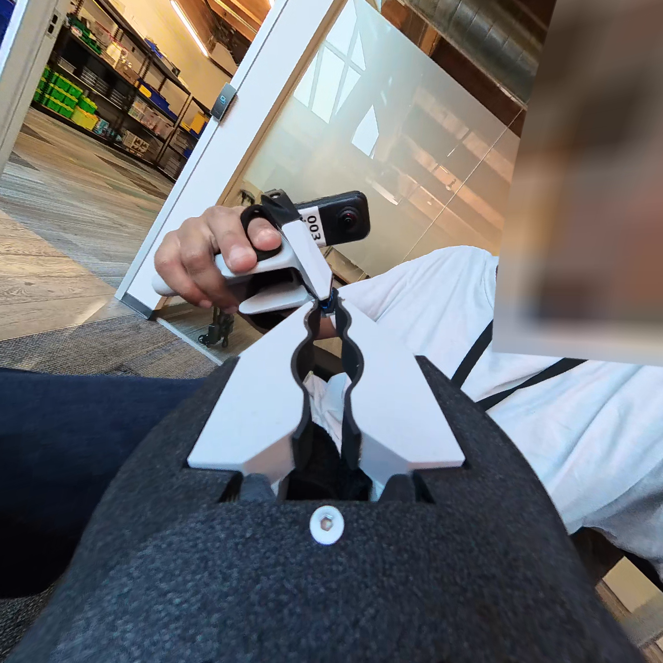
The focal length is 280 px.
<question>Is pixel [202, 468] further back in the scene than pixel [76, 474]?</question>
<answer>no</answer>
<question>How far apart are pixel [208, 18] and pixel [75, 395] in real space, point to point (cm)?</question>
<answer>It comes to 748.8 cm.</answer>
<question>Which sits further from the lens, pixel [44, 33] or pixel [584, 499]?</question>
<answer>Pixel [44, 33].</answer>
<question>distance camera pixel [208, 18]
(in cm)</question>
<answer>I'd estimate 489.2 cm.</answer>
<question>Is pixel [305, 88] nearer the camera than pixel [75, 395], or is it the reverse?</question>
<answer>Going with pixel [75, 395].</answer>
